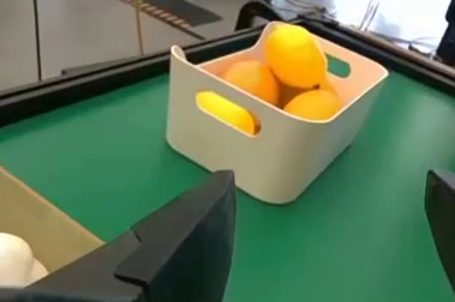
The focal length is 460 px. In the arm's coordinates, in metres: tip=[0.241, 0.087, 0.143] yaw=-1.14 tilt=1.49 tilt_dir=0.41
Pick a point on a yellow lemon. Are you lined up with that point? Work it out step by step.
Yellow lemon: at (214, 103)
Spot straight below the gripper: below the image
Error right in the image ~ -0.043 m
Error up in the image ~ 0.220 m
Image right, in the arm's axes = (cos(yaw), sin(yaw)) = (cos(-1.14), sin(-1.14)) = (0.418, -0.909)
Image up, in the arm's axes = (-sin(yaw), cos(yaw)) = (0.909, 0.418)
Move = error right * image right + error up * image up = -0.043 * (0.418, -0.909) + 0.220 * (0.909, 0.418) = (0.182, 0.131) m
Goal = tip + move = (0.241, 0.087) + (0.182, 0.131) = (0.423, 0.218) m
Distance to move = sqrt(0.182**2 + 0.131**2) = 0.224 m
Lined up (within 0.02 m)? 0.224 >= 0.02, so no
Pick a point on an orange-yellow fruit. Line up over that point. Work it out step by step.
Orange-yellow fruit: at (247, 75)
Spot straight below the gripper: below the image
Error right in the image ~ -0.024 m
Error up in the image ~ 0.297 m
Image right, in the arm's axes = (cos(yaw), sin(yaw)) = (cos(-1.14), sin(-1.14)) = (0.418, -0.909)
Image up, in the arm's axes = (-sin(yaw), cos(yaw)) = (0.909, 0.418)
Move = error right * image right + error up * image up = -0.024 * (0.418, -0.909) + 0.297 * (0.909, 0.418) = (0.260, 0.146) m
Goal = tip + move = (0.241, 0.087) + (0.260, 0.146) = (0.501, 0.233) m
Distance to move = sqrt(0.260**2 + 0.146**2) = 0.298 m
Lined up to begin with (within 0.02 m)? 0.298 >= 0.02, so no
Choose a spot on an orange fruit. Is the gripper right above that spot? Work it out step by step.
Orange fruit: at (314, 105)
Spot straight below the gripper: below the image
Error right in the image ~ 0.038 m
Error up in the image ~ 0.276 m
Image right, in the arm's axes = (cos(yaw), sin(yaw)) = (cos(-1.14), sin(-1.14)) = (0.418, -0.909)
Image up, in the arm's axes = (-sin(yaw), cos(yaw)) = (0.909, 0.418)
Move = error right * image right + error up * image up = 0.038 * (0.418, -0.909) + 0.276 * (0.909, 0.418) = (0.267, 0.081) m
Goal = tip + move = (0.241, 0.087) + (0.267, 0.081) = (0.508, 0.168) m
Distance to move = sqrt(0.267**2 + 0.081**2) = 0.279 m
Lined up (within 0.02 m)? 0.279 >= 0.02, so no
